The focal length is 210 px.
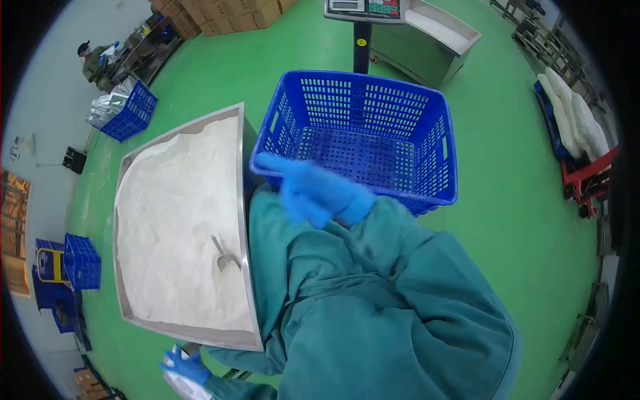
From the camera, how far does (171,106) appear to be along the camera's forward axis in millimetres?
1622

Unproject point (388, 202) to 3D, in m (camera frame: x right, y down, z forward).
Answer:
(0.121, -0.004, 0.312)

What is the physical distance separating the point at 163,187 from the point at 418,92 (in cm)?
110.8

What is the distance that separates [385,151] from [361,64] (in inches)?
17.24

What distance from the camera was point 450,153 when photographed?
50.6 centimetres

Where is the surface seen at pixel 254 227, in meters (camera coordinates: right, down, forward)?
(-0.156, 0.062, 0.538)

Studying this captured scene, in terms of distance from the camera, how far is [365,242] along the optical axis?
320mm

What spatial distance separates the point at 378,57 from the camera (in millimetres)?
1258

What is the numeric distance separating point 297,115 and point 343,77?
0.288 m

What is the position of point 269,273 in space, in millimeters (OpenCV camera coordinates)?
(-112, 183, 511)

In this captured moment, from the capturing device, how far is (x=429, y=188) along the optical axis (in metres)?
0.666

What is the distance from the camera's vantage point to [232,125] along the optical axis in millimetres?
736

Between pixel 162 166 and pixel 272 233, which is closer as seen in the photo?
pixel 272 233

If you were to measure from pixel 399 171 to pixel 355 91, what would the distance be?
1.384 feet

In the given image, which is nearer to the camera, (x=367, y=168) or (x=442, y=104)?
(x=442, y=104)

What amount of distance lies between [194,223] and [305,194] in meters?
0.691

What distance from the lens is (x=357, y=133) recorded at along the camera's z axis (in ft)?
3.137

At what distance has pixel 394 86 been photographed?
60.5 centimetres

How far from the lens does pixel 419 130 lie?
77.9 cm

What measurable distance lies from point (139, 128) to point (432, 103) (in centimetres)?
255.5
